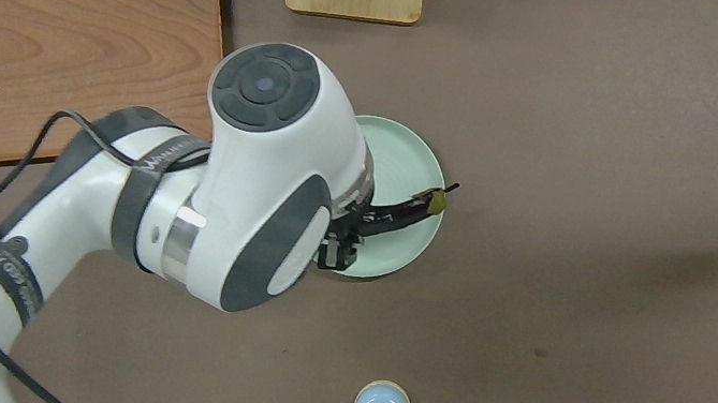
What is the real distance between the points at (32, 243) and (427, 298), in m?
0.472
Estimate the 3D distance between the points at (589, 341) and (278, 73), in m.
0.543
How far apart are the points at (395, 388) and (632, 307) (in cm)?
28.8
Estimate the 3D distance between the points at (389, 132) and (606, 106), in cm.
26.0
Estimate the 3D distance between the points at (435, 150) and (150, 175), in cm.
43.1
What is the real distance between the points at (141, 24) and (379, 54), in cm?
28.1
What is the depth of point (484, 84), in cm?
86.6
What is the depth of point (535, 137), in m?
0.856
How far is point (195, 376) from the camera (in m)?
0.838
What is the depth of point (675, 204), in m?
0.851
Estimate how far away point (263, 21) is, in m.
0.875
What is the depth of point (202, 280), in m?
0.462
